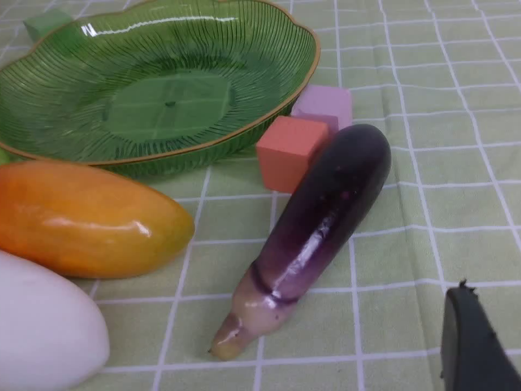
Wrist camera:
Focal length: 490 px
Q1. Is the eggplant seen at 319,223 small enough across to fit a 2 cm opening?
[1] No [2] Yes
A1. 1

